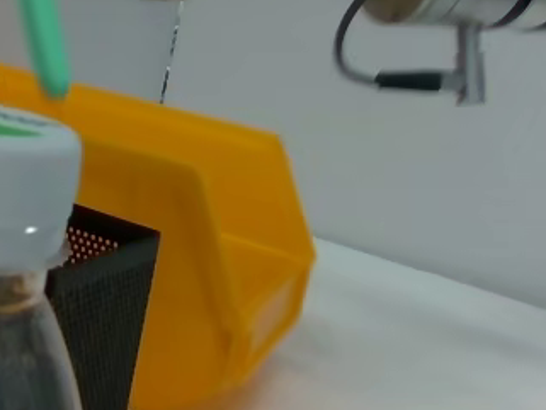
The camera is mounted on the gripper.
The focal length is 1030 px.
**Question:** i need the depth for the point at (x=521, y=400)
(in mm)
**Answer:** Roughly 606mm

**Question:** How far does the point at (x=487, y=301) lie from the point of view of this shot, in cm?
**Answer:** Roughly 78.6cm

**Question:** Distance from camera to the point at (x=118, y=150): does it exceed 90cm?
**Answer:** No

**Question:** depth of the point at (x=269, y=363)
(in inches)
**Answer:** Roughly 22.4in

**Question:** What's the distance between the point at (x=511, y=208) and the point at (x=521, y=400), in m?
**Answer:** Roughly 0.246m

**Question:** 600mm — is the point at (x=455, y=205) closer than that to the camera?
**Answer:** No

